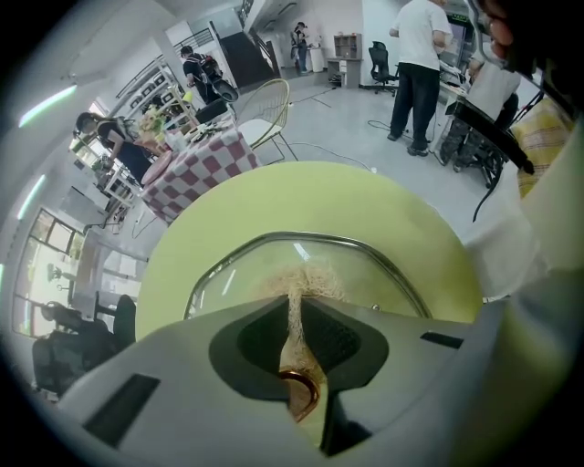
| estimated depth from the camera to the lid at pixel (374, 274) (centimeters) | 13.7 |
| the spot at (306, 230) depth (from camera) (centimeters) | 17.4 |
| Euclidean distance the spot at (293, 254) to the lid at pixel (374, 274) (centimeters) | 9.6 |
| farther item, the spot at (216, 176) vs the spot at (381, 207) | spot at (216, 176) |
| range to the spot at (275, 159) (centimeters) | 141.5 |
